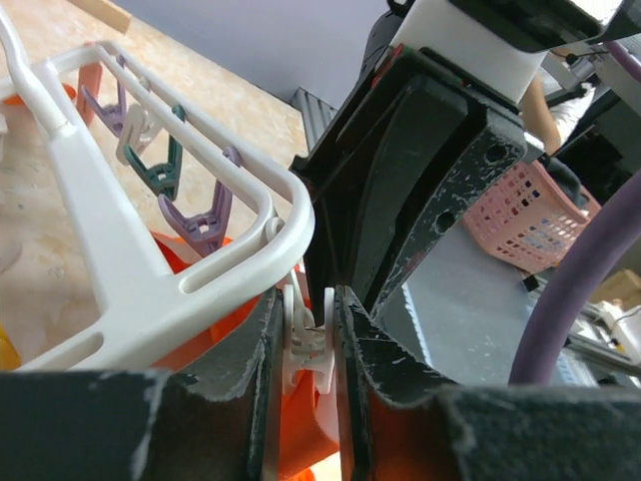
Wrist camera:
Q1. How far does the spot at pixel (544, 38) lie from the point of view of this shot? Give it in cm. Digits only.
A1. 15.1

Q2. What distance is there between the spot at pixel (416, 142) and the spot at pixel (403, 58)? Give it in cm. Digits only.
A2. 3.1

Q3. Need depth of the spot at pixel (416, 142) from the camera. Give it in cm. Digits only.
A3. 16.5

Q4. Compute the depth of the spot at pixel (436, 175) in camera coordinates. Give it in cm. Digits only.
A4. 17.4

Q5. How far apart are the spot at pixel (339, 56) and the spot at pixel (393, 202) in real space, point to point? Give it in cm. Digits only.
A5. 67.2

Q6. need distance the spot at pixel (436, 175) to the spot at pixel (453, 130)
Give it in cm. Digits only.
A6. 1.9

